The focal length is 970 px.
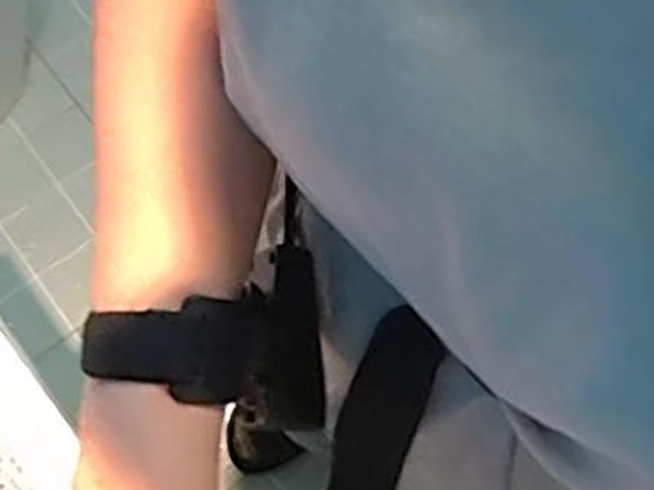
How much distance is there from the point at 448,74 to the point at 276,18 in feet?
0.172

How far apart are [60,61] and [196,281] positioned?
1269 millimetres

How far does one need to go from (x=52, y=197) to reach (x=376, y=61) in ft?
4.118

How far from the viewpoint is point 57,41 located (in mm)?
1506

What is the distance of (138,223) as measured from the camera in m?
0.324

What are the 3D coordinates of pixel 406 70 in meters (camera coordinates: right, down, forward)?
(0.018, -0.040, 0.219)

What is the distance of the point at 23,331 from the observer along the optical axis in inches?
53.32

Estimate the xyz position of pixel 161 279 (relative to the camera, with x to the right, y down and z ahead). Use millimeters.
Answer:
(-56, 11, 324)

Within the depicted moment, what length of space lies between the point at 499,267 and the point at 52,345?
120.2 cm

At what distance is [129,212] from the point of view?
32.5 centimetres

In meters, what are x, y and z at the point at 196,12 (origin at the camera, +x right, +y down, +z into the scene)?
(-0.044, -0.078, 0.314)

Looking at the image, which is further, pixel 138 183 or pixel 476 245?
pixel 138 183

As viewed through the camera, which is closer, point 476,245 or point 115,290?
point 476,245

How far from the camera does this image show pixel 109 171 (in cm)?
32.8

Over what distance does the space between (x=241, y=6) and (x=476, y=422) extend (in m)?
0.186

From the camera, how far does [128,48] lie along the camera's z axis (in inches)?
12.68

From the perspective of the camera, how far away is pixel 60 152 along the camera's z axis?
4.714 ft

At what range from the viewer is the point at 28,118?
1.449 m

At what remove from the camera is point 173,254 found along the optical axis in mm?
324

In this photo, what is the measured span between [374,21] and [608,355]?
0.294 feet
